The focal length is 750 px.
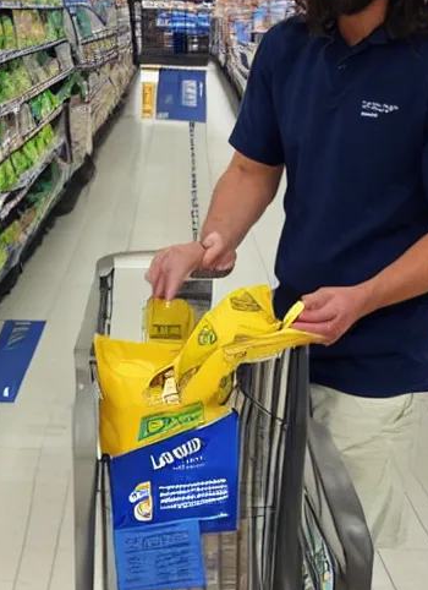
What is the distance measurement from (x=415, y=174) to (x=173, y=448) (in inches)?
25.1

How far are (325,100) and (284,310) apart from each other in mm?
446

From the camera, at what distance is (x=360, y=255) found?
139cm

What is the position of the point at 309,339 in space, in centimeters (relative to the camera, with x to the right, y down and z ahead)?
(14, 6, 108)

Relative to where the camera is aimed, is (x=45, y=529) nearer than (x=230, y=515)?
No

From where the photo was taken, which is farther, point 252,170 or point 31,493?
point 31,493

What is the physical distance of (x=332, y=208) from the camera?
1.38m

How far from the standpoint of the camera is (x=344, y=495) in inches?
40.9

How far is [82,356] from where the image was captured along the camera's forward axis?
1219 mm

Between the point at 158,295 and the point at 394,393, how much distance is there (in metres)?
0.50

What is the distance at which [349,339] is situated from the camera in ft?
4.80

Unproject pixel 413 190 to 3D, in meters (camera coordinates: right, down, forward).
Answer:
(0.36, -0.19, 1.34)

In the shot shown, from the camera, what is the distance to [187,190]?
23.3 feet

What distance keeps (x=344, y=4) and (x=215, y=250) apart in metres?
0.51

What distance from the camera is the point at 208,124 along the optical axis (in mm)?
10965

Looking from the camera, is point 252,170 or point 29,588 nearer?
point 252,170

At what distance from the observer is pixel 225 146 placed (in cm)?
922

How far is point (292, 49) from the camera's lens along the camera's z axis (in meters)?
1.46

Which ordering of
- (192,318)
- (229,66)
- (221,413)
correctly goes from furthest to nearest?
(229,66) > (192,318) > (221,413)

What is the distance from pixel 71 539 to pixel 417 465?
1377 mm

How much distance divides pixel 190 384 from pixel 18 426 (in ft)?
7.38

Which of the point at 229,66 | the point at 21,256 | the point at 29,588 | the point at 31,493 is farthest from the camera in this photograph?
the point at 229,66

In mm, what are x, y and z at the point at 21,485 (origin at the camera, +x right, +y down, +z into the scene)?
(-712, 700, 2837)
